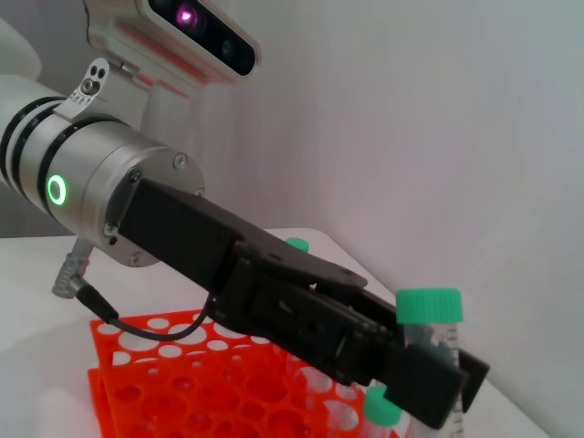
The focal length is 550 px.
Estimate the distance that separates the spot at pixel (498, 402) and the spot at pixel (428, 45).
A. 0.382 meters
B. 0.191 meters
A

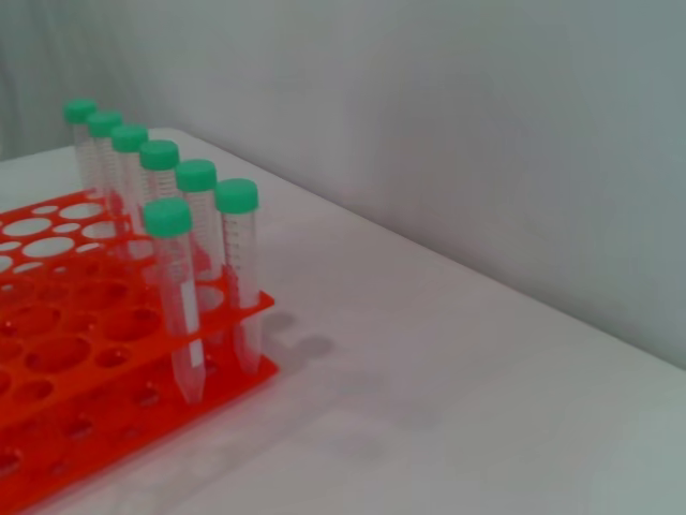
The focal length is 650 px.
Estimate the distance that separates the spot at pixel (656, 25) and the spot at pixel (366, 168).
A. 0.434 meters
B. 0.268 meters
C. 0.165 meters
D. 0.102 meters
B

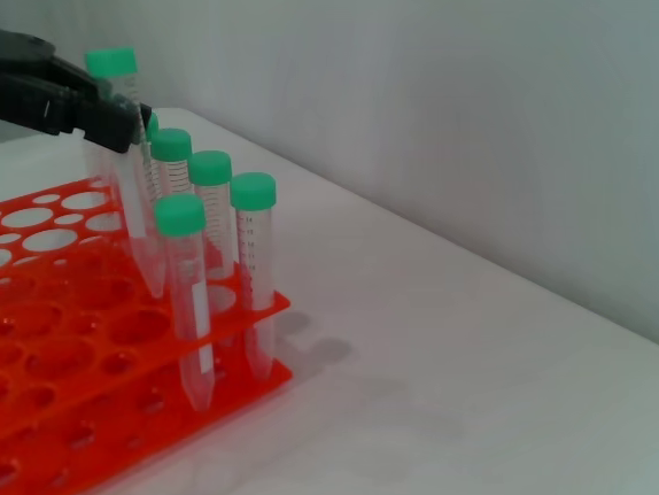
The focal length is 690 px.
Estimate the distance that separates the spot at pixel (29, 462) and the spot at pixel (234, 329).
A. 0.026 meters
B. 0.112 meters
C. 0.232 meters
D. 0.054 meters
B

